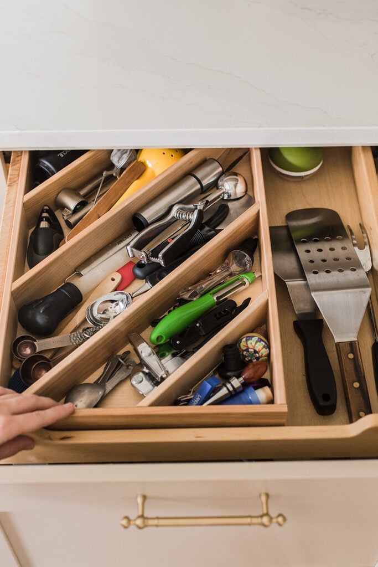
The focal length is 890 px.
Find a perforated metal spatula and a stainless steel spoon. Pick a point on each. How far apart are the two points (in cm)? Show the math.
Perforated metal spatula: pixel (335, 291), depth ≈ 132.9 cm
Stainless steel spoon: pixel (100, 385), depth ≈ 126.0 cm
Gap in the image plane ≈ 37.0 cm
Depth gap = 132.9 - 126.0 = 6.9 cm
Distance = √(gap in the image plane² + depth gap²) = √(37.0² + 6.9²) = 37.6 cm
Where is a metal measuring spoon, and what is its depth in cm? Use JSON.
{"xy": [50, 343], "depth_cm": 128.2}
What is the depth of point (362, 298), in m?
1.326
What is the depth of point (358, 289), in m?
1.331
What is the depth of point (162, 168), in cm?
144.5
